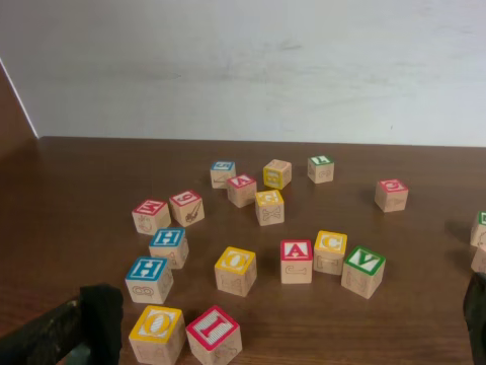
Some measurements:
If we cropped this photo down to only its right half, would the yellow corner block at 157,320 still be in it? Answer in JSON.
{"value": "no"}
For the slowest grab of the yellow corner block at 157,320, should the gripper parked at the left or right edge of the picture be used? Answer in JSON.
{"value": "right"}
